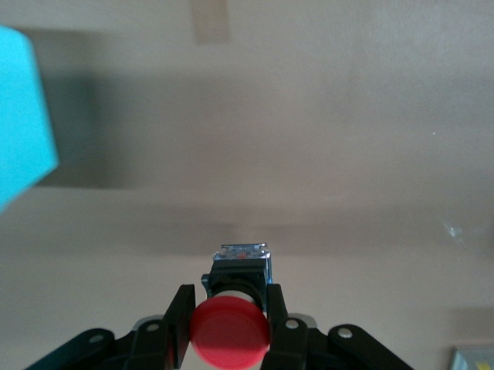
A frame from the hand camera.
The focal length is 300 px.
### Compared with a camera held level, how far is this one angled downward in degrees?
68°

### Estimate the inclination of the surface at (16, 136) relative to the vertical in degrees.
4°

